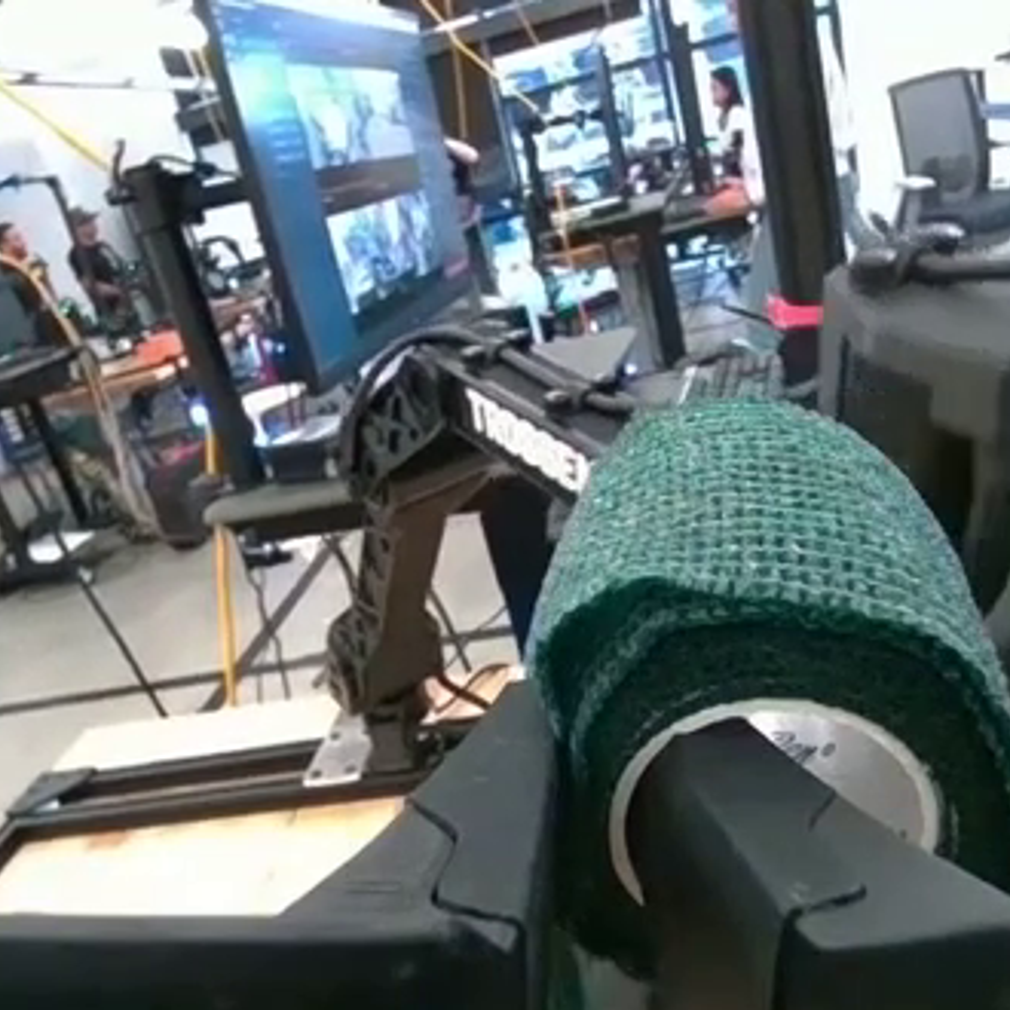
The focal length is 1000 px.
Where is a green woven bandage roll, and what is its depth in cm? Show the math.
Pixel: (754, 579)
Edge pixels: (549, 710), (979, 629)
Apparent size = √((979 - 549)² + (710 - 629)²) = 438 px
Actual size ≈ 4.0 cm
Distance = focal length · actual size / apparent size = 1000 · 4.0 / 438 = 9.1 cm
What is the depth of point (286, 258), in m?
0.997
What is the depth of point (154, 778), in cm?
88.9
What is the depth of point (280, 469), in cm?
120.2
